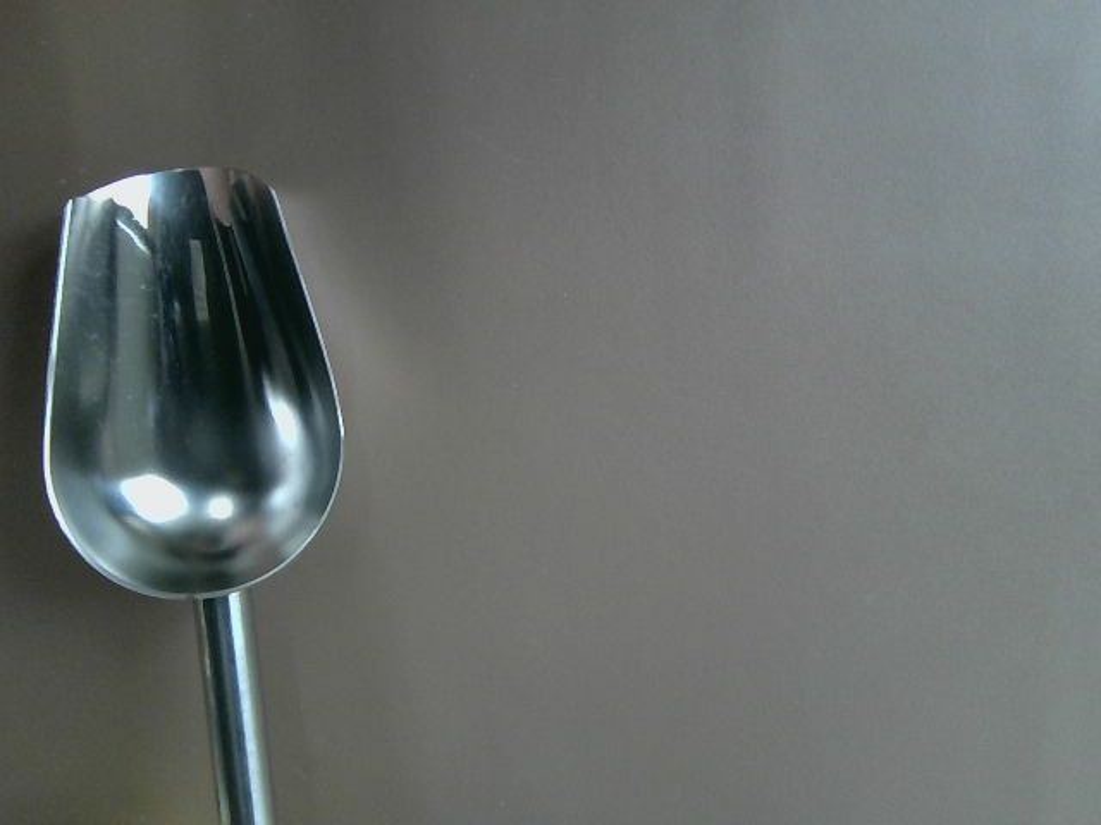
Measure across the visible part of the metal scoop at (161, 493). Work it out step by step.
True size ≈ 9.0 cm
Opposite edges: (49, 488), (330, 501)
Apparent size = √((330 − 49)² + (501 − 488)²) = 281 px
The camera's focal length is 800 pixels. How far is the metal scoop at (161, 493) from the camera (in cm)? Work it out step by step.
Distance from the camera = focal length × true size / apparent size = 800 × 9.0 / 281 = 25.6 cm
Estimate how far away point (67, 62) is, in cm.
27.6
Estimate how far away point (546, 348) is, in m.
0.306
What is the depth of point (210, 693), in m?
0.267
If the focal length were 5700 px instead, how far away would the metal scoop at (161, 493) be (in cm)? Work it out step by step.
Distance from the camera = focal length × true size / apparent size = 5700 × 9.0 / 281 = 182.6 cm
